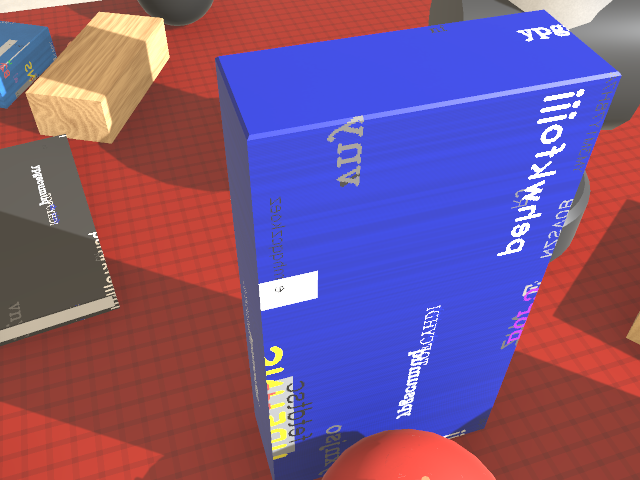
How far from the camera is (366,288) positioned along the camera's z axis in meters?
0.189

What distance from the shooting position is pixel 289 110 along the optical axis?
14.7cm

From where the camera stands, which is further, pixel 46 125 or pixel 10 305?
pixel 46 125

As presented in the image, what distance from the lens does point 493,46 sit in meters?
0.168

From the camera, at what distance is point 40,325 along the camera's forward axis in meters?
0.318

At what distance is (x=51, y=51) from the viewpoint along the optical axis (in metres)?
0.493

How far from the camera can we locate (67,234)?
13.83 inches

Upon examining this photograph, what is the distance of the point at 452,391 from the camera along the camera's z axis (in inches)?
9.90

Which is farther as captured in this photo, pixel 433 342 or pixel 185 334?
pixel 185 334

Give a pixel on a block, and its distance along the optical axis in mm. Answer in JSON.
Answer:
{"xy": [99, 77], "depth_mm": 424}

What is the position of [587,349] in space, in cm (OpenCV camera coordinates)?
(13.1, 5.4, 31.7)

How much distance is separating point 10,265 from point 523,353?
0.862 feet

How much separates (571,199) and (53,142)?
0.330 metres

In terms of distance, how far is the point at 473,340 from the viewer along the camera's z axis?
0.229 meters

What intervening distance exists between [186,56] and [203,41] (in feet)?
0.085

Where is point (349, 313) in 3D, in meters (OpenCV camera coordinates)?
(0.009, 0.022, 0.195)

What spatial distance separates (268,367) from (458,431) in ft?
0.383

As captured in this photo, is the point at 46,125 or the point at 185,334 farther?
the point at 46,125
